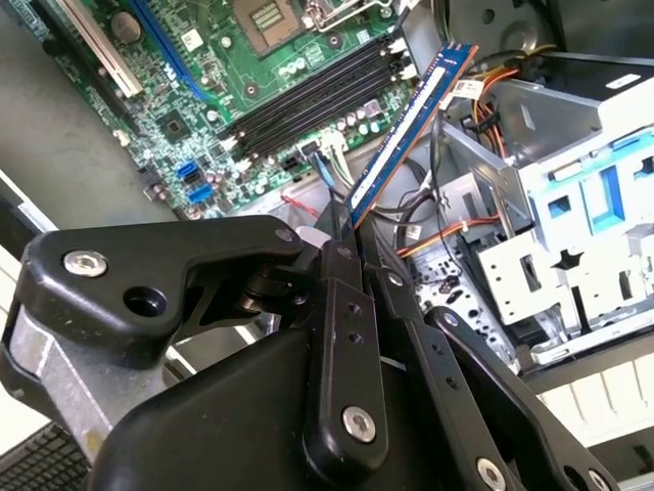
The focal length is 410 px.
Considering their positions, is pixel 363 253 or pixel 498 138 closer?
pixel 363 253

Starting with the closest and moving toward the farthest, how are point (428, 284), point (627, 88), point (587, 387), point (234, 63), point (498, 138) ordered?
point (627, 88), point (234, 63), point (498, 138), point (428, 284), point (587, 387)

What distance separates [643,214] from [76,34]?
15.35 inches

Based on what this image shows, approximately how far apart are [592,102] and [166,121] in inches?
11.72

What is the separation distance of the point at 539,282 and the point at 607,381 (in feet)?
1.297

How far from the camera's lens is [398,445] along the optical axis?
7.1cm

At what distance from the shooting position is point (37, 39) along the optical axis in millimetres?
301

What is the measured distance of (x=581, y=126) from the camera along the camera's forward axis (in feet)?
0.733

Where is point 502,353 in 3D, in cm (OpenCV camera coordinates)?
(12.5, 7.7, 28.6)

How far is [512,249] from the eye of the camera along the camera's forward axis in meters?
0.233

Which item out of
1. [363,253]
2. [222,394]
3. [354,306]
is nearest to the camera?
[222,394]

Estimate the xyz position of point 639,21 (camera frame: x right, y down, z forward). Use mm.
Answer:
(174, -123, 223)

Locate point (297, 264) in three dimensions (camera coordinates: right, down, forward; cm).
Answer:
(-0.8, 0.5, 11.1)

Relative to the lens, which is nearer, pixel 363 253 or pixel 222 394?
pixel 222 394

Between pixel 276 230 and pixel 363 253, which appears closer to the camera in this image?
pixel 276 230

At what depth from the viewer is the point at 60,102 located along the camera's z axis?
297 mm

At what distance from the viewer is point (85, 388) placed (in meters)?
0.062

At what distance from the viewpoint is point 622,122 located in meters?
0.199

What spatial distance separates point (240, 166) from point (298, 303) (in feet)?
0.805

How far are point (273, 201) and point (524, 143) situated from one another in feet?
0.711

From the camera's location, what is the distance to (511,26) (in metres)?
0.315

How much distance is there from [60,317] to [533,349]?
0.280 meters

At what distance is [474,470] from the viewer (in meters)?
0.064
